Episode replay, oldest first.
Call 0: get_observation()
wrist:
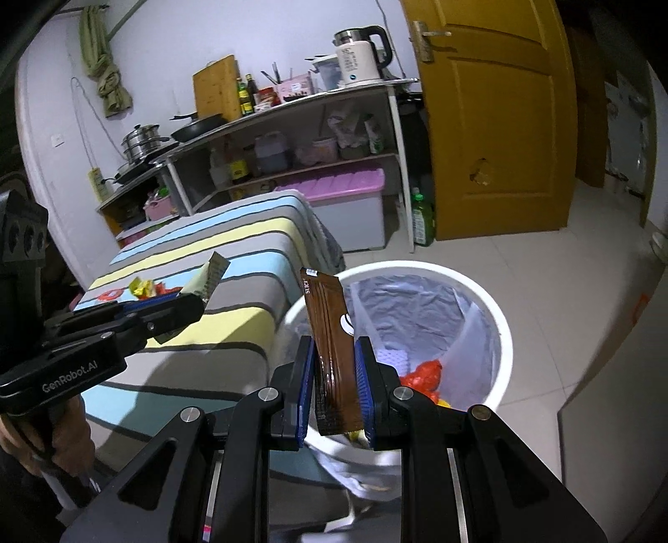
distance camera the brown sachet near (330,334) Roughly 12.4 centimetres.
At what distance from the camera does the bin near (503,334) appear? Roughly 20.1 centimetres.
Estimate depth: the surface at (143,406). Roughly 17.6 centimetres.
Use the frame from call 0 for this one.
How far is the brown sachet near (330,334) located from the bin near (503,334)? Roughly 18.2 centimetres.
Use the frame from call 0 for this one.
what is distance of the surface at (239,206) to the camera Roughly 51.9 centimetres.
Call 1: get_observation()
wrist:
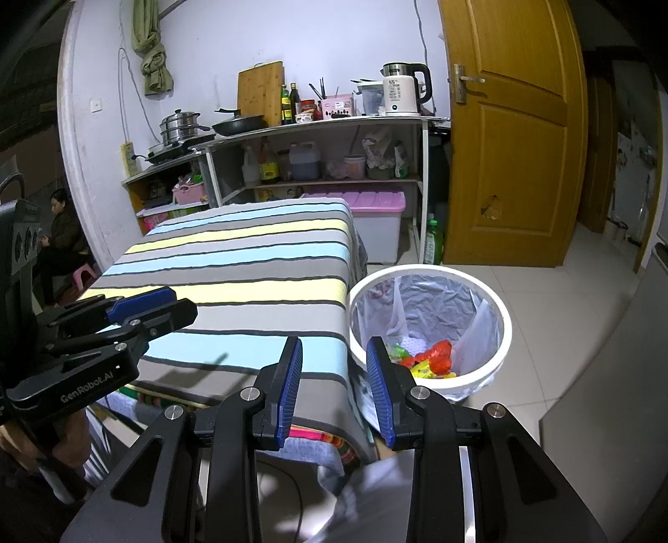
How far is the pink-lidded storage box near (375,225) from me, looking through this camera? Roughly 115.9 centimetres.
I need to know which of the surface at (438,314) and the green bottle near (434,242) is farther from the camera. The green bottle near (434,242).
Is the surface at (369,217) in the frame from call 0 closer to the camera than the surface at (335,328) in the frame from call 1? Nope.
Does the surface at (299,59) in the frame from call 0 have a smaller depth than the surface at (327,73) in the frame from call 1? Yep.
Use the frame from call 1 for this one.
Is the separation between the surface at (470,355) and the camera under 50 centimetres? Yep.
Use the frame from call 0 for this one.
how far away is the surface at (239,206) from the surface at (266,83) Roughly 103.2 centimetres.
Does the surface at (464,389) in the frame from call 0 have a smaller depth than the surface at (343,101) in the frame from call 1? Yep.
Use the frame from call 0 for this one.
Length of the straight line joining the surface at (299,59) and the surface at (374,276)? Roughly 116.4 centimetres.
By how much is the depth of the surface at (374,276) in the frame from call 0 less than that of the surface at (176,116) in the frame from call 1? 72.1 centimetres.
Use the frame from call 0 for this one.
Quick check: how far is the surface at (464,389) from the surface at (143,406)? Roughly 35.1 centimetres.
